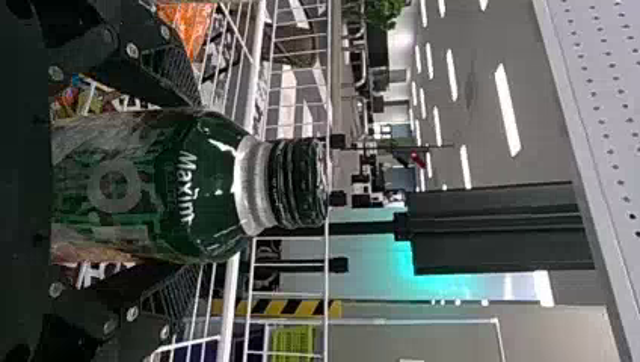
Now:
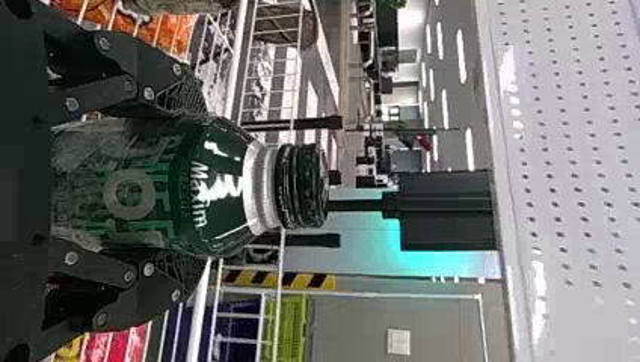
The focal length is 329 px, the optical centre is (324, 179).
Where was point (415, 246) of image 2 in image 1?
[430, 270]
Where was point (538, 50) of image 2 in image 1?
[614, 50]
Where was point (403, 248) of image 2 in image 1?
[416, 271]
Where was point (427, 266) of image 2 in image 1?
[440, 290]
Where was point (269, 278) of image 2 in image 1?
[271, 307]
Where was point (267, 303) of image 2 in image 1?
[271, 334]
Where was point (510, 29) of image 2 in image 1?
[577, 28]
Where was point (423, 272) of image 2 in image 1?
[433, 295]
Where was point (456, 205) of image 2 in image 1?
[472, 225]
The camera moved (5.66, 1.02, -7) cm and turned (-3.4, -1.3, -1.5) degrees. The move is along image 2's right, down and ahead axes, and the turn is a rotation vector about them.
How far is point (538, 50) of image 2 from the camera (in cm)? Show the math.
In image 1: (614, 50)
Lens distortion: small
With the camera's turn undone = (614, 50) rotated by (3.4, 1.3, 1.5) degrees = (639, 32)
Disparity in x = 639 - 538 = 101 px
Pixels from centre = 639 - 324 = 315 px
Depth = (focal length × move right - pixels from centre × move ahead) / disparity = (329 × 5.66 - 315 × (-7)) / 101 = (1862.14 - (-2205)) / 101 = 4067.14 / 101 = 40.3 cm
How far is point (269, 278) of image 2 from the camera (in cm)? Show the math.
In image 1: (271, 307)
Lens distortion: small
With the camera's turn undone = (271, 307) rotated by (3.4, 1.3, 1.5) degrees = (277, 283)
Disparity in x = 277 - 269 = 8 px, too small to triangulate
Estimated depth ≈ 206.1 cm
